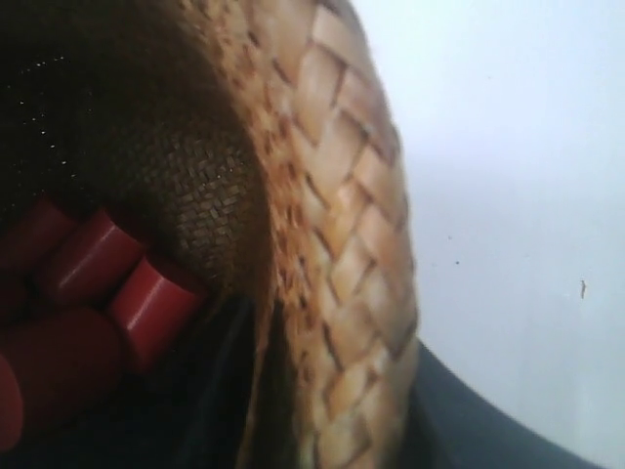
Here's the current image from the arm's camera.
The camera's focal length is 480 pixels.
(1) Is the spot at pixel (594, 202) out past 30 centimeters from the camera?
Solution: yes
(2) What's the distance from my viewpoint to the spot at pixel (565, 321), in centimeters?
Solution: roughly 36 centimeters
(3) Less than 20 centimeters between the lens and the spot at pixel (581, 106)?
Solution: no
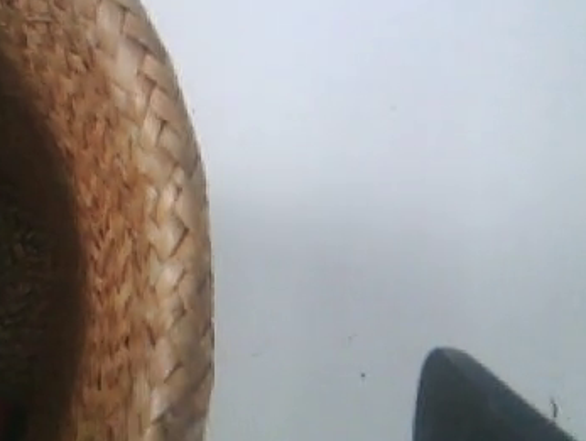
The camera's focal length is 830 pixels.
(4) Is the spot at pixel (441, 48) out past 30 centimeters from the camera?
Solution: yes
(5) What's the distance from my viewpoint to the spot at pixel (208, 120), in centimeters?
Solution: roughly 43 centimeters
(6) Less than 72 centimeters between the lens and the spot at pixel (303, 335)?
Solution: yes
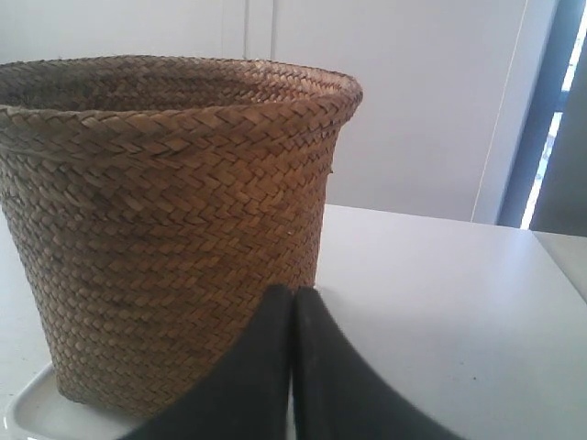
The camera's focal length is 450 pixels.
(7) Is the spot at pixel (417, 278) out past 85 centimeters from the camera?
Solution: no
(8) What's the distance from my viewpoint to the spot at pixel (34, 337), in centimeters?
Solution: roughly 42 centimeters
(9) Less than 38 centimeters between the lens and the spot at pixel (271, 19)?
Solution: no
